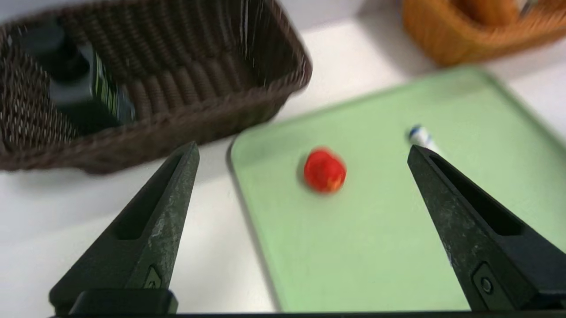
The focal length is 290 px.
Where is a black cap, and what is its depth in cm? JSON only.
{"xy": [46, 42], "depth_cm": 21.8}
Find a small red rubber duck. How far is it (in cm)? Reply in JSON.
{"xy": [325, 168], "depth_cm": 30.2}
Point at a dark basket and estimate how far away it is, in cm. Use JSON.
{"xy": [205, 58], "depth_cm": 40.5}
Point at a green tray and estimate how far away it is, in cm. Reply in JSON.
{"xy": [354, 255], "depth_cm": 28.6}
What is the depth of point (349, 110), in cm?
37.8
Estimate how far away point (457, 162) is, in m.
0.34
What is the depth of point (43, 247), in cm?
29.1
